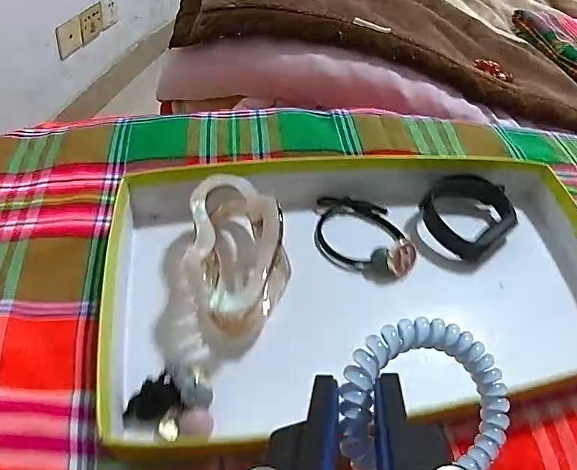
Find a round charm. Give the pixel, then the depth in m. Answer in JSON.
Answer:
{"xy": [368, 242], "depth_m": 0.265}

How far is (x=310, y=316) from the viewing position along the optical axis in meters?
0.230

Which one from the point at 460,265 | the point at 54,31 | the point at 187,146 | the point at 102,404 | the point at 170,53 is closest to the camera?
the point at 102,404

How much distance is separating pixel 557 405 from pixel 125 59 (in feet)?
4.551

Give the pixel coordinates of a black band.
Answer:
(466, 219)

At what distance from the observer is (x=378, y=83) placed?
44.5cm

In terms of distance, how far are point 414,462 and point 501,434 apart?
56 millimetres

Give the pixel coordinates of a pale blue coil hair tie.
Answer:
(436, 369)

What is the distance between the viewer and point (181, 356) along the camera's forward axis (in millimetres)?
212

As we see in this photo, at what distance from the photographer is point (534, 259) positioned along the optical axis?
26.5 centimetres

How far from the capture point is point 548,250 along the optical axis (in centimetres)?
27.1

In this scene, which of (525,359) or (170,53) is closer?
(525,359)

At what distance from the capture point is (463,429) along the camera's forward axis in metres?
0.191

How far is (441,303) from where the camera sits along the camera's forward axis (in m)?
0.239

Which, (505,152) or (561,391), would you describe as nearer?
(561,391)

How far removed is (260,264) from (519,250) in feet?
0.566

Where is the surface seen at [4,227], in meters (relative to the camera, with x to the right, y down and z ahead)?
(-0.185, -0.008, 0.258)

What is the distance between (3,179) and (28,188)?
0.029 meters

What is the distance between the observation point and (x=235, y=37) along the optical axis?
45.9 centimetres

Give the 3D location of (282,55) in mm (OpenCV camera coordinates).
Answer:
(-11, -185, 449)
